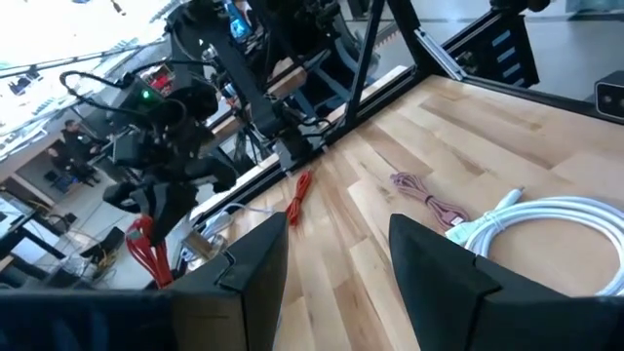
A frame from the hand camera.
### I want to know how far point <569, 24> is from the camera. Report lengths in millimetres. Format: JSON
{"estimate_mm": 2177}

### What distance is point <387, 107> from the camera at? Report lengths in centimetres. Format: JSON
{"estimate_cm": 76.9}

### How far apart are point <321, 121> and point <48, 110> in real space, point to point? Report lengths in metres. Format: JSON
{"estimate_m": 5.399}

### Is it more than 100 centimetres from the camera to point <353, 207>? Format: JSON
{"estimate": false}

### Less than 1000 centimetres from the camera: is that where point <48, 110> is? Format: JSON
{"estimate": true}

